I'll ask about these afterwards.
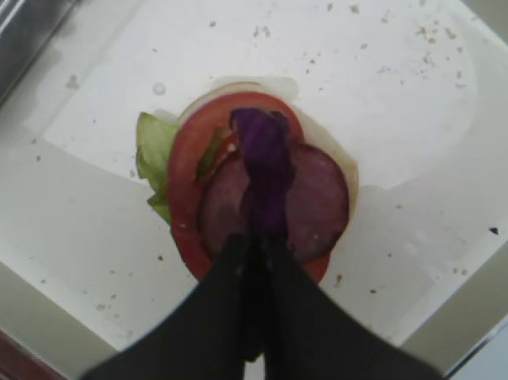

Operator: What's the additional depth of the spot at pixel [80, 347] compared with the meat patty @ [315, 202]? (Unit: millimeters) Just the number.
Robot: 47
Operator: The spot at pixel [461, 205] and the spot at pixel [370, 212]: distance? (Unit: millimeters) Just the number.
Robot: 43
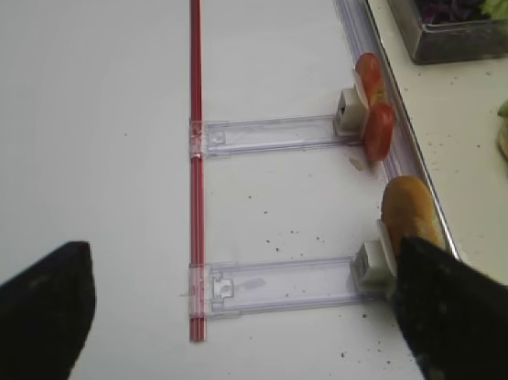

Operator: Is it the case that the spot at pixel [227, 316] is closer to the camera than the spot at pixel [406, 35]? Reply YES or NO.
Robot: YES
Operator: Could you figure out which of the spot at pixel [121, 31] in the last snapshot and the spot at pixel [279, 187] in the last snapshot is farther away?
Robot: spot at pixel [121, 31] in the last snapshot
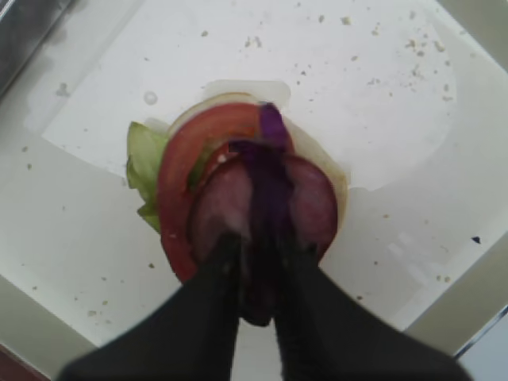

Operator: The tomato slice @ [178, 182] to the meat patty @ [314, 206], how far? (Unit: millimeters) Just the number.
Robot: 54
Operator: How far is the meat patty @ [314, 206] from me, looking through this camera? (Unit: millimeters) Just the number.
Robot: 151
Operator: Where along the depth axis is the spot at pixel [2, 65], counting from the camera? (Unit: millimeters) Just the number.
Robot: 157
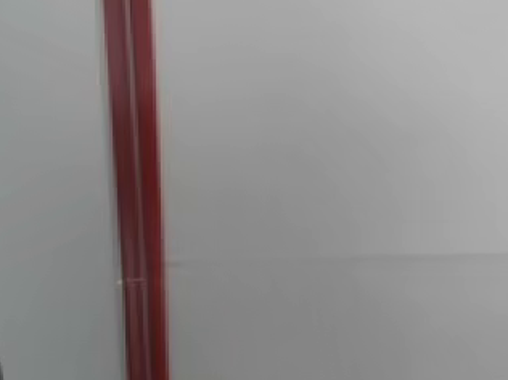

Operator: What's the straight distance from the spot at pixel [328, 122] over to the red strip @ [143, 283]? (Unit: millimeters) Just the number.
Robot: 65
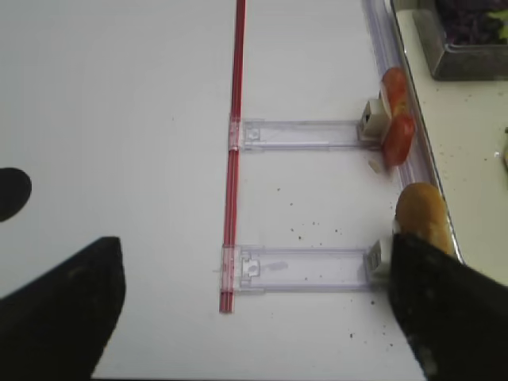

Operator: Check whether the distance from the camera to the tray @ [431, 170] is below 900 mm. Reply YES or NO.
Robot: YES
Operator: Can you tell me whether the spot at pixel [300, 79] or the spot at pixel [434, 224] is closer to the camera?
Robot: spot at pixel [434, 224]
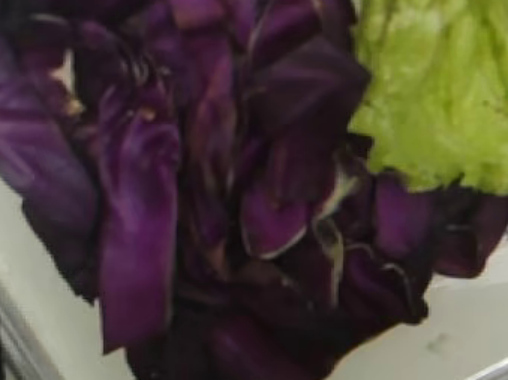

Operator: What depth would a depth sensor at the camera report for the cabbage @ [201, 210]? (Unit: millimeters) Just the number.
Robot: 161
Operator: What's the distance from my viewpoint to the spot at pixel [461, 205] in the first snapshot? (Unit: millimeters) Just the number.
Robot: 196
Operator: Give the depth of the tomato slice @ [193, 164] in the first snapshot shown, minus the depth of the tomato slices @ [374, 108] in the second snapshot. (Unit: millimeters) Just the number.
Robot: -186
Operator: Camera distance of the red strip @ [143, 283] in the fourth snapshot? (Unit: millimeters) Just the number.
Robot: 210
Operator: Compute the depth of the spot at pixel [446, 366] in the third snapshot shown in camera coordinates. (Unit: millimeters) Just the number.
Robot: 54
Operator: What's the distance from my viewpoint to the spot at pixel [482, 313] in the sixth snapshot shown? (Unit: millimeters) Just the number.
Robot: 192
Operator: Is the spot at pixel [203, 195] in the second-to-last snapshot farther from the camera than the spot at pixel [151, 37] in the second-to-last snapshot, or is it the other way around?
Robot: spot at pixel [151, 37] in the second-to-last snapshot
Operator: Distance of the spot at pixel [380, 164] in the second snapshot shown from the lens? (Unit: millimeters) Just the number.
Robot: 387
